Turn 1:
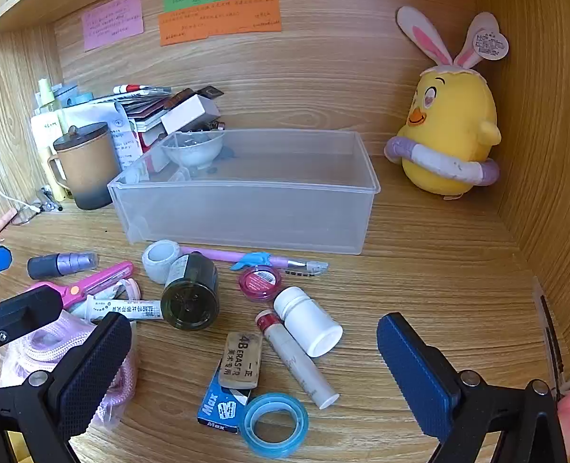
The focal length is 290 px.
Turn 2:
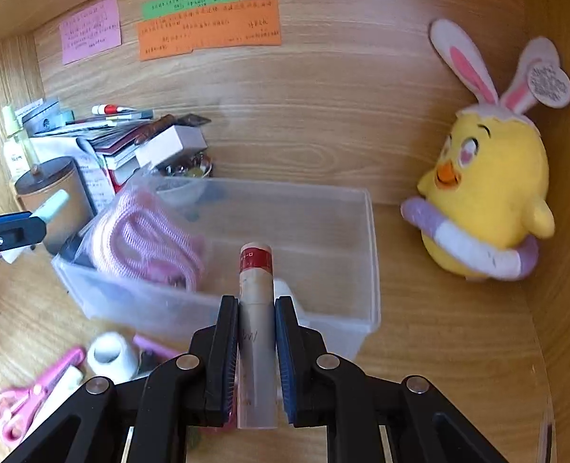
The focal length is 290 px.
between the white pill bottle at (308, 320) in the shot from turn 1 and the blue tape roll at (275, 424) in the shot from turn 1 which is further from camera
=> the white pill bottle
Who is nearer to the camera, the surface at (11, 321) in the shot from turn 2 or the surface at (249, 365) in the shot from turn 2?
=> the surface at (249, 365) in the shot from turn 2
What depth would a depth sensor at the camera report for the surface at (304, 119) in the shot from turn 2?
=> around 14.0 inches
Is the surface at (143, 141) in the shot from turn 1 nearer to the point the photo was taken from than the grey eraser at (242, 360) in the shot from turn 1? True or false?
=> false
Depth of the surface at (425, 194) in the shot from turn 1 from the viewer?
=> around 14.6 inches
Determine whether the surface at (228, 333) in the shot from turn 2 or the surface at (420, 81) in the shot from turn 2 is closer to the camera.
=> the surface at (228, 333) in the shot from turn 2
